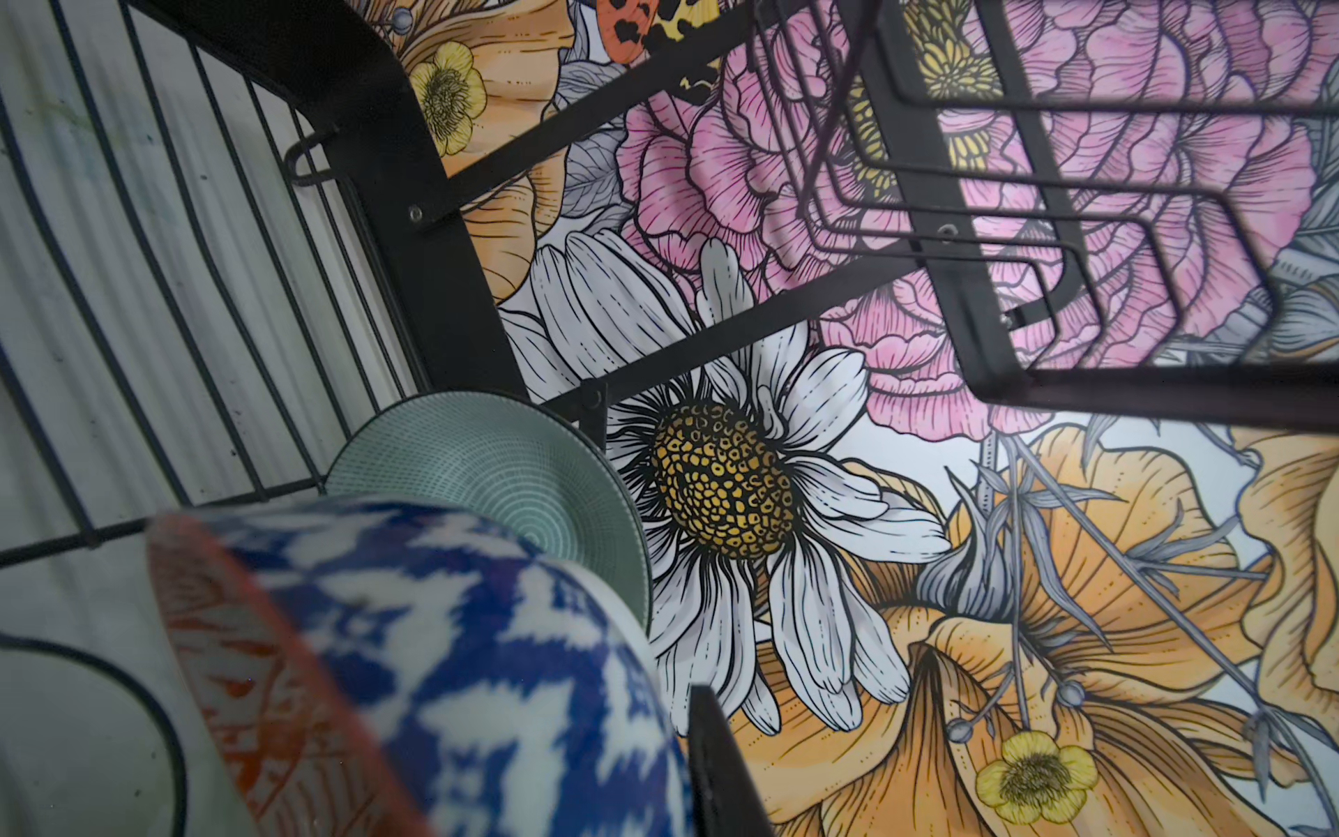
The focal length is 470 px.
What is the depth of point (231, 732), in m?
0.100
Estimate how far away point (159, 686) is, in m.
0.103
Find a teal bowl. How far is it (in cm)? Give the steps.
Pixel: (481, 451)
Opposite edges: (368, 422), (644, 541)
Span in the image = √((644 - 368)² + (541 - 422)²) = 301 px
True span ≈ 8.7 cm
Depth = focal length · true span / span in the image = 470 · 8.7 / 301 = 13.6 cm
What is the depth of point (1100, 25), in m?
0.236
